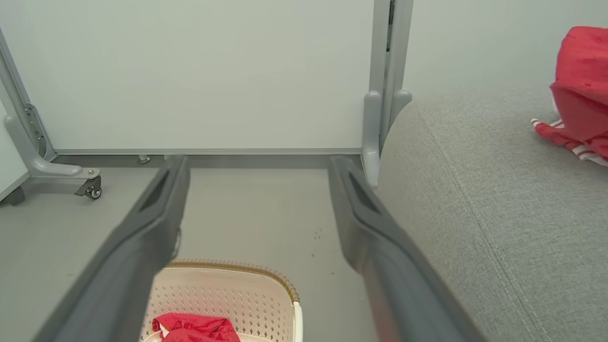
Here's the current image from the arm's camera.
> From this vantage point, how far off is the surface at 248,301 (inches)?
21.9
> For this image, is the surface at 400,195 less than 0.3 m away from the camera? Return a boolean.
False
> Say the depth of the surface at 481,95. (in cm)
53.3
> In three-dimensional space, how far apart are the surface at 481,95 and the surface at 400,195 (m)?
0.188
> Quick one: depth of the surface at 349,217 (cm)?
9.3
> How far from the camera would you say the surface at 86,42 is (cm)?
79.2
